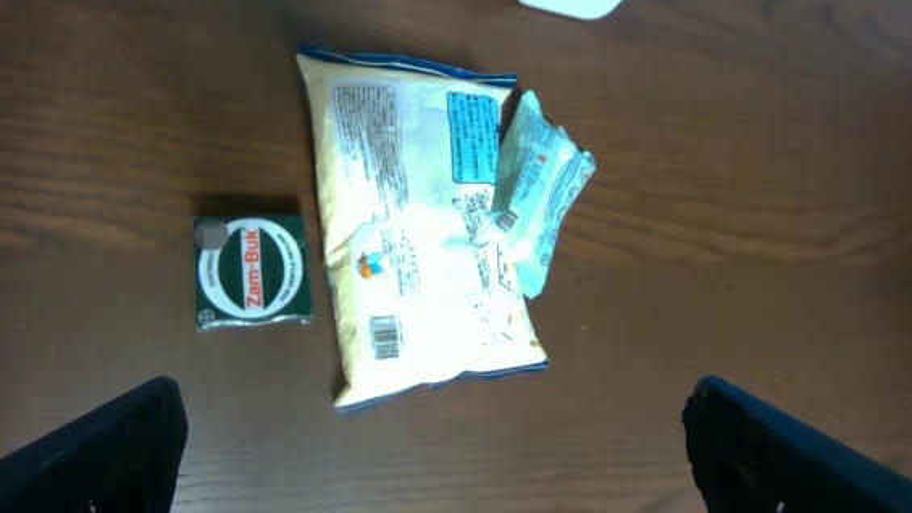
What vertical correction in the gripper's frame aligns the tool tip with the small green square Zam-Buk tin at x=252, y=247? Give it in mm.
down by 69
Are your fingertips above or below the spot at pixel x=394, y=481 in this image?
above
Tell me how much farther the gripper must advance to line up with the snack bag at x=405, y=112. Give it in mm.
223
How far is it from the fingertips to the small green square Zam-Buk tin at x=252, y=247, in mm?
223
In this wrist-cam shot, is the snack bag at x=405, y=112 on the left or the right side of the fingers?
left
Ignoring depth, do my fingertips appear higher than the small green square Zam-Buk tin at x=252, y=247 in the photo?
no
